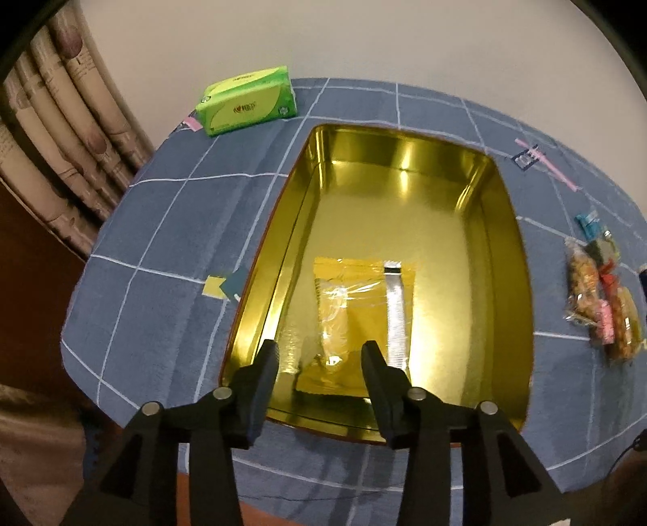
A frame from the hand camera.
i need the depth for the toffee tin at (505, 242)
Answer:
It's 15.5 centimetres away.
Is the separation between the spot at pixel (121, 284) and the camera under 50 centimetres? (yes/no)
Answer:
yes
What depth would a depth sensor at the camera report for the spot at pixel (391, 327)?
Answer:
Around 14.4 centimetres.
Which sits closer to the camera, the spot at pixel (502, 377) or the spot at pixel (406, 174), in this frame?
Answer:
Going with the spot at pixel (502, 377).
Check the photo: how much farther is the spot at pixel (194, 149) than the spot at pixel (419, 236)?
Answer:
My estimate is 9.4 centimetres.
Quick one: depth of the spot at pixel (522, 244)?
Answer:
Roughly 13.0 centimetres from the viewpoint.
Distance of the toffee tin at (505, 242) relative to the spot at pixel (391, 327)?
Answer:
Around 11.9 centimetres.
